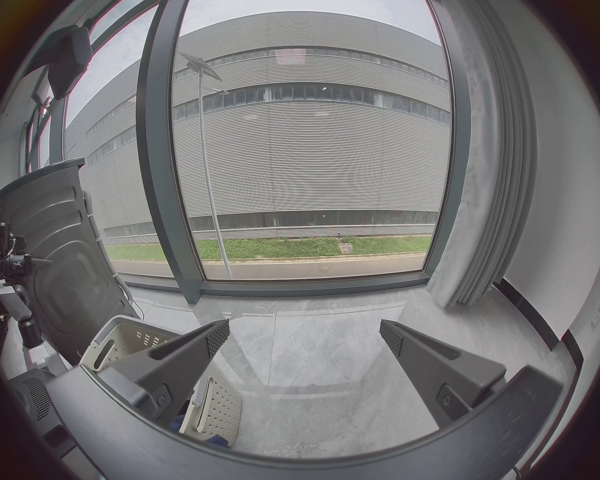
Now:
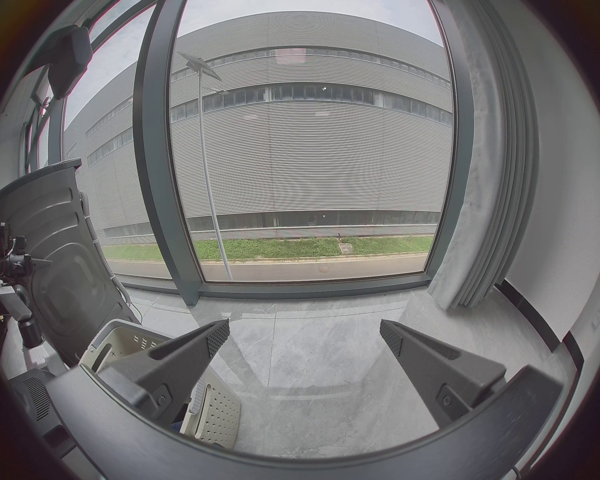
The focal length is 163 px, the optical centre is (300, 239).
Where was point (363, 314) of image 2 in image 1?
[362, 311]
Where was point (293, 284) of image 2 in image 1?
[293, 282]
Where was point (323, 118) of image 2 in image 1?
[323, 119]
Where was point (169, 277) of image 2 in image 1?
[170, 275]
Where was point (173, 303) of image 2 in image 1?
[174, 301]
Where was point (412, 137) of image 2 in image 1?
[411, 136]
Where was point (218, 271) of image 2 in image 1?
[219, 270]
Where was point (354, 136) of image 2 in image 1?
[354, 136]
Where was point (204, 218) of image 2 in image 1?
[204, 218]
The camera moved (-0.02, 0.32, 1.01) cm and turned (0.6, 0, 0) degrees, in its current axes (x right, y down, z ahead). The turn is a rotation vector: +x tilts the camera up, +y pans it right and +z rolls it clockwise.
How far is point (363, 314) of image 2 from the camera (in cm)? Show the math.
In image 1: (362, 311)
Lens distortion: too large to triangulate
Depth by eye ≈ 74.1 cm
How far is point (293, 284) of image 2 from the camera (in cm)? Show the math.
In image 1: (293, 282)
Lens distortion: small
Corrected for the turn = (293, 282) rotated by (-0.6, 0, 0) degrees = (293, 284)
Shift in x = 293 - 293 = 0 px, too small to triangulate
Depth by eye ≈ 89.5 cm
